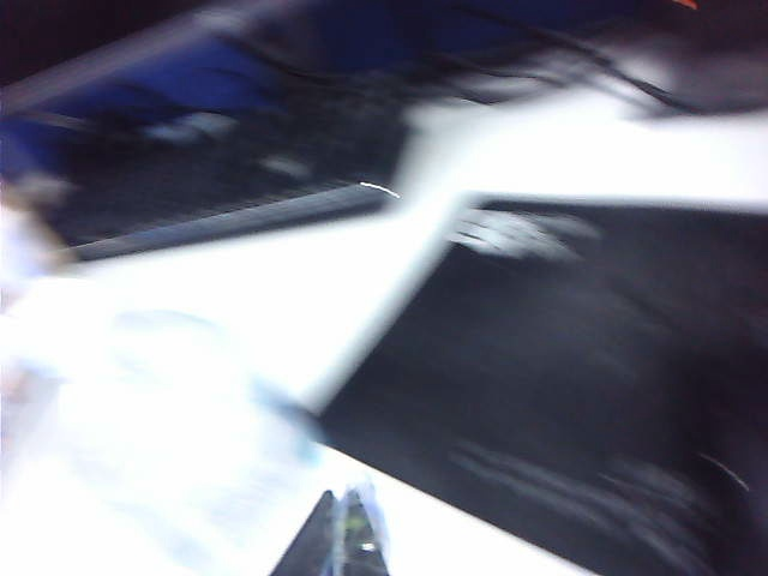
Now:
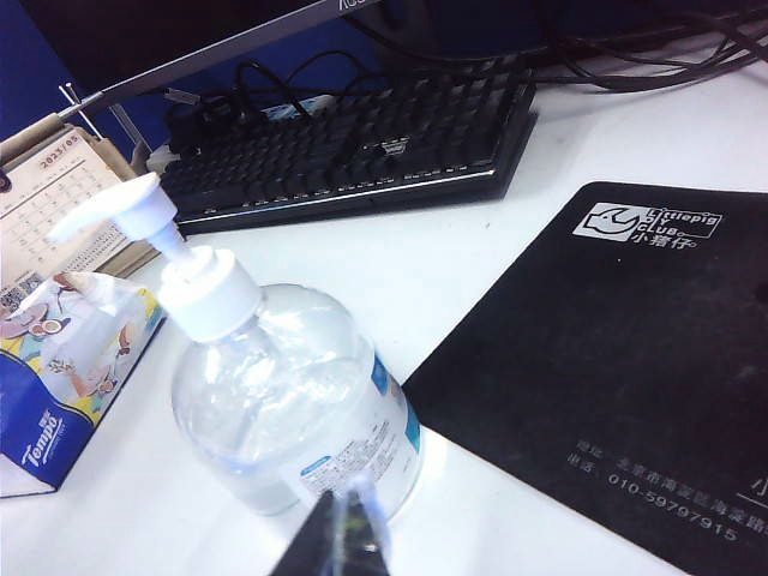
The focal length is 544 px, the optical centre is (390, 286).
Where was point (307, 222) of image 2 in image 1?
[208, 245]
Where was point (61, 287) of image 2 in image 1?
out of view
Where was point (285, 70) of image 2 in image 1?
[171, 93]
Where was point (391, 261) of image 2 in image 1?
[295, 276]
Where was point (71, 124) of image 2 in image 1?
out of view
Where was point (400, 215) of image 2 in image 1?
[300, 231]
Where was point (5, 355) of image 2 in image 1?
out of view
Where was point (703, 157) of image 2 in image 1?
[560, 162]
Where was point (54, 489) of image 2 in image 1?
out of view
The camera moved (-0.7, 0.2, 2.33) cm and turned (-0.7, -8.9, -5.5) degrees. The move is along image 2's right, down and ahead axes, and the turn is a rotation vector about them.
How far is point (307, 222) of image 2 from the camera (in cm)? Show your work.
In image 1: (208, 245)
Lens distortion: small
With the camera's turn undone = (208, 245) rotated by (0.7, 8.9, 5.5) degrees = (303, 227)
Parallax in y = 227 − 222 = 5 px, too small to triangulate
Estimated depth ≈ 48.6 cm
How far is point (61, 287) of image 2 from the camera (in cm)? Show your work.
In image 1: out of view, so can't triangulate
Estimated depth ≈ 38.1 cm
